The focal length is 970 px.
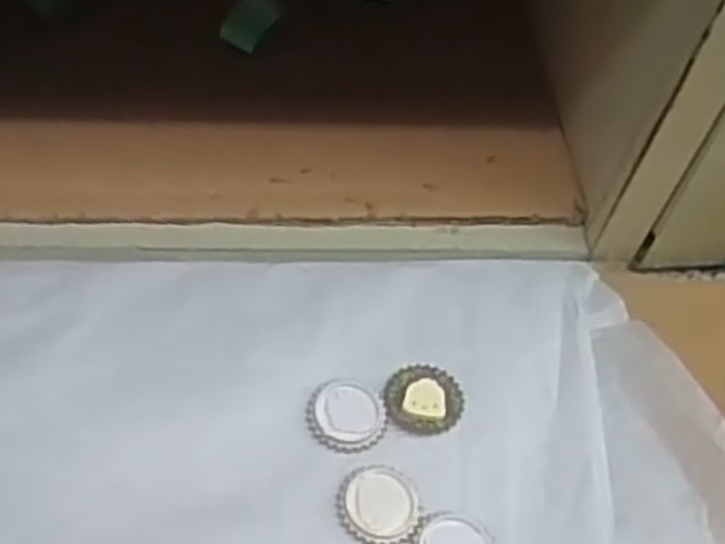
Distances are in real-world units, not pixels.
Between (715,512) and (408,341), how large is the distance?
122 mm

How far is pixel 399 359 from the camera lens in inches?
14.90

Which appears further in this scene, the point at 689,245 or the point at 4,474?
the point at 689,245

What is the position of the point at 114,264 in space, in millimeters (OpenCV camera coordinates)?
(-102, -3, 388)

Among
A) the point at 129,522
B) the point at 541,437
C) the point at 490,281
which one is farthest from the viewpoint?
the point at 490,281

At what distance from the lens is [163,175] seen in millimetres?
414

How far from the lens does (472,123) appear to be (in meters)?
0.46

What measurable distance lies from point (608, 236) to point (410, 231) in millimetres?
81

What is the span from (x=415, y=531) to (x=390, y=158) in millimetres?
171

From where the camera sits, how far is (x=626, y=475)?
355mm

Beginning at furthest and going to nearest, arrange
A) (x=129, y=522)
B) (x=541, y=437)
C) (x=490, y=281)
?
(x=490, y=281), (x=541, y=437), (x=129, y=522)

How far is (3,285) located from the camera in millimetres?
372

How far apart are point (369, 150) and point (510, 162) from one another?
6.2 cm

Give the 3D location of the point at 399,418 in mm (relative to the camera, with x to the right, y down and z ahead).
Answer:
(13, 54, 361)

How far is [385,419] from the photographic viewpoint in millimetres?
361

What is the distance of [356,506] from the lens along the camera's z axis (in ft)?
1.11

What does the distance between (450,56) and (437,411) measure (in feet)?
0.63

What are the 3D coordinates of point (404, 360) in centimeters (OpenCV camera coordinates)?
(1.6, 3.4, 37.8)

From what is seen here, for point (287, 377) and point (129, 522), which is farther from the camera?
point (287, 377)

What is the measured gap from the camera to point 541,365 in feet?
1.25

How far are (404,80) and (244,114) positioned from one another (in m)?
0.08

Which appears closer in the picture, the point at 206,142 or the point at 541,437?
the point at 541,437

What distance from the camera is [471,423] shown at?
1.202 ft
